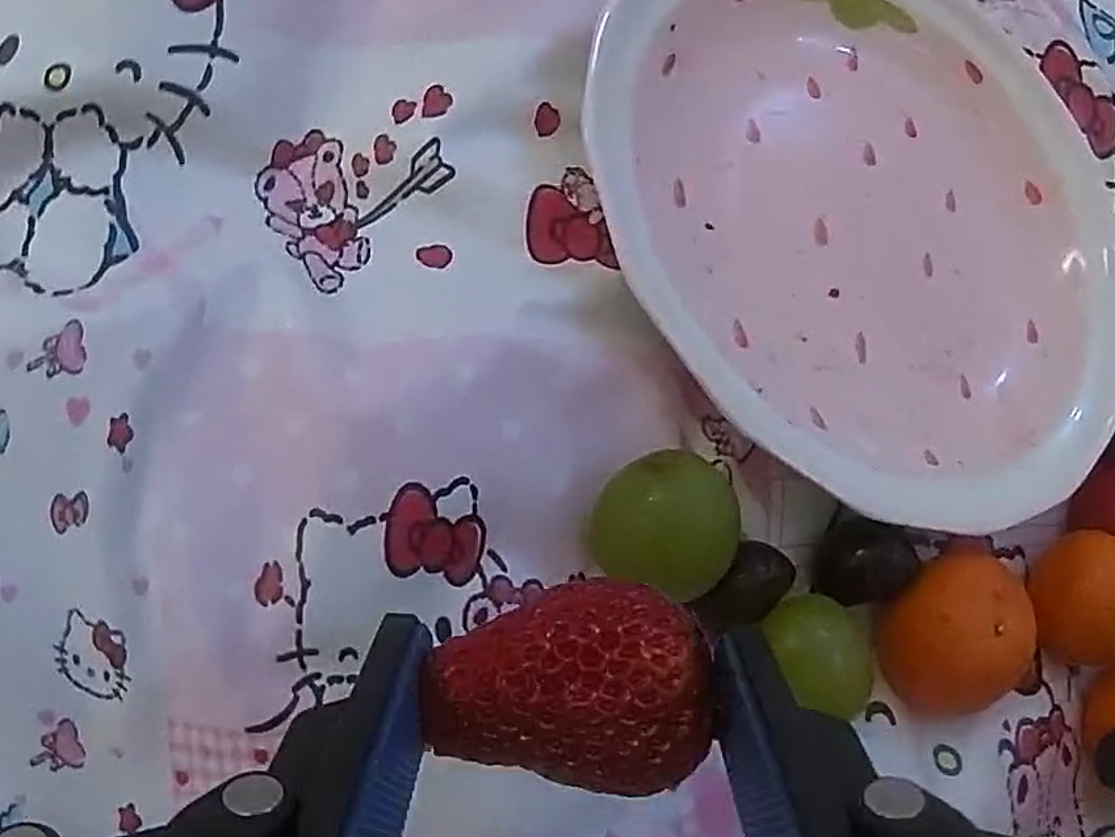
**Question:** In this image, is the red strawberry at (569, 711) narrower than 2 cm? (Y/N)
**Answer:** N.

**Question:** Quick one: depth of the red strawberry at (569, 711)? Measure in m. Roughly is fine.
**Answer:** About 0.11 m from the camera.

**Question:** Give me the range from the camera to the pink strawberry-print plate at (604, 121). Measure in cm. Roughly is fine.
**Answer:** It's roughly 19 cm from the lens.

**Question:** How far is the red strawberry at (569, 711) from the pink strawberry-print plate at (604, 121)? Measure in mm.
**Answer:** I get 141 mm.

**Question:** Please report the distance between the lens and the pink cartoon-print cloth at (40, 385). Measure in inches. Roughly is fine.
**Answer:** Roughly 5 in.

